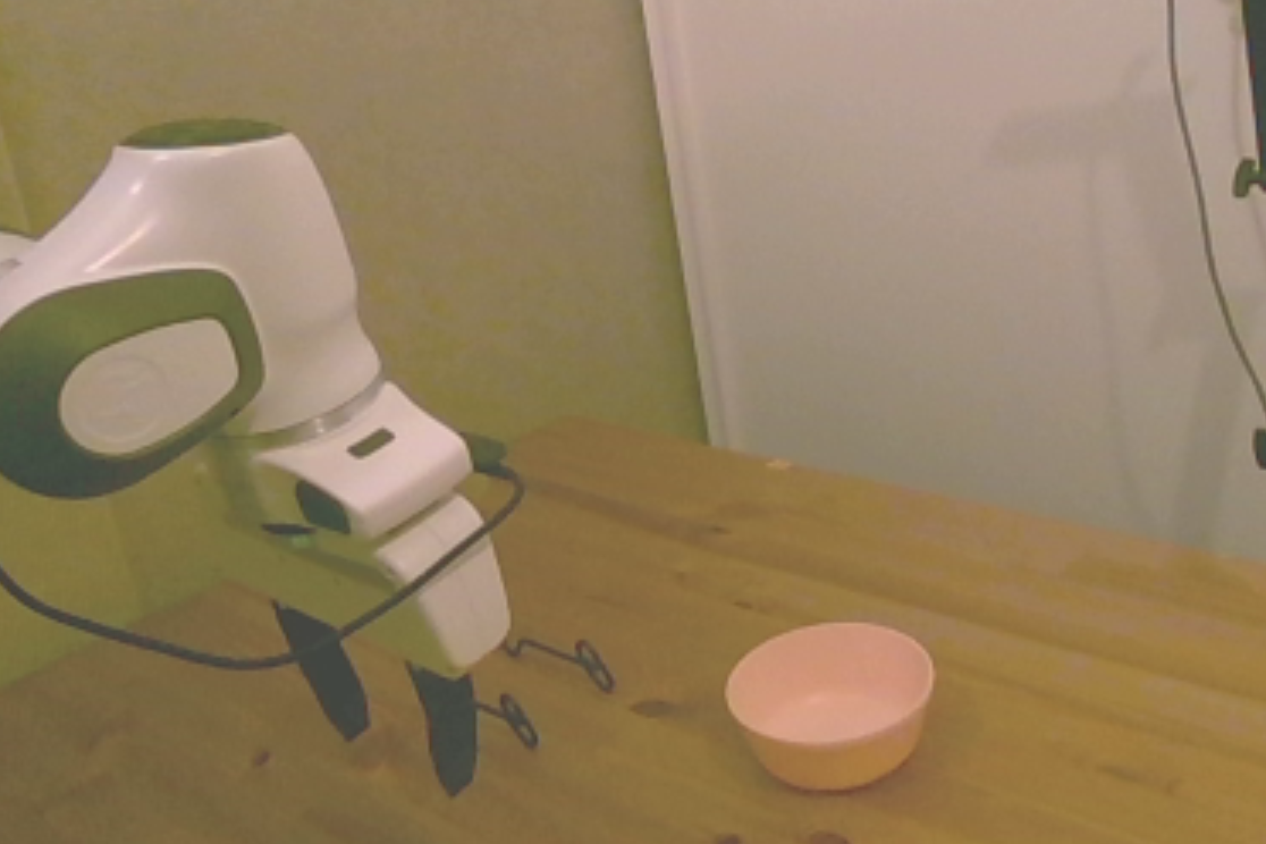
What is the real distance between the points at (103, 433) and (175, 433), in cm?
2.7
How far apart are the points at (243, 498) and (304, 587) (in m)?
0.078
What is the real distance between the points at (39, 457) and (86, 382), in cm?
3.3
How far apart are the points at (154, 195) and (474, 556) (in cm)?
20.7
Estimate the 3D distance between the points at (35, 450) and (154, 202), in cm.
10.7
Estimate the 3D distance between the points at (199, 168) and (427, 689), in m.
0.269
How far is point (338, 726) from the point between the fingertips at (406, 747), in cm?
4.4
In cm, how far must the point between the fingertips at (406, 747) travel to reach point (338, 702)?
4.6
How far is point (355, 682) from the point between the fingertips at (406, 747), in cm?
4.7
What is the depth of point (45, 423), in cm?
49.5
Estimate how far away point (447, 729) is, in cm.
65.4
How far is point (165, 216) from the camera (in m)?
0.539
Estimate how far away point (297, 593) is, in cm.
66.7
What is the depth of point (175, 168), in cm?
54.4
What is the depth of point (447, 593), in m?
0.588
